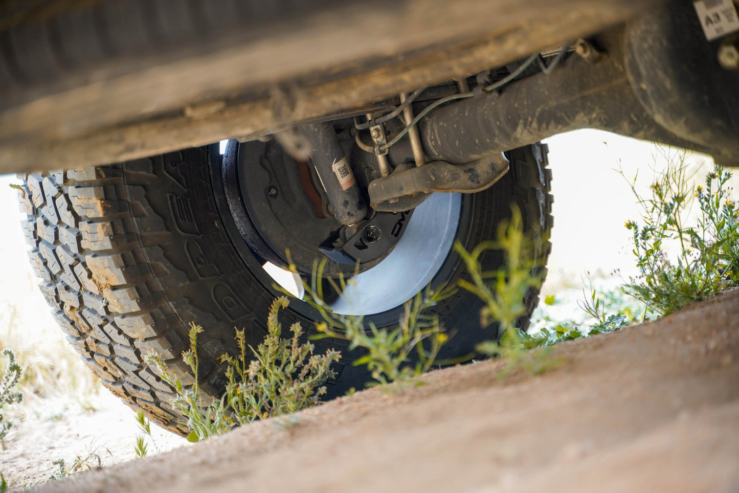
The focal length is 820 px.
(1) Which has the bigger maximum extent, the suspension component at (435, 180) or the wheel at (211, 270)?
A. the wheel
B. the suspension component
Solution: A
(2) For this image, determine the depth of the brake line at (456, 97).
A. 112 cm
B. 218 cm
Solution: A
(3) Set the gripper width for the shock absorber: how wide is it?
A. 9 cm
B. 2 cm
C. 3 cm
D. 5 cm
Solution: D
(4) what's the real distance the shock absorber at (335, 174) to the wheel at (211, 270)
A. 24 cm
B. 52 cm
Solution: A
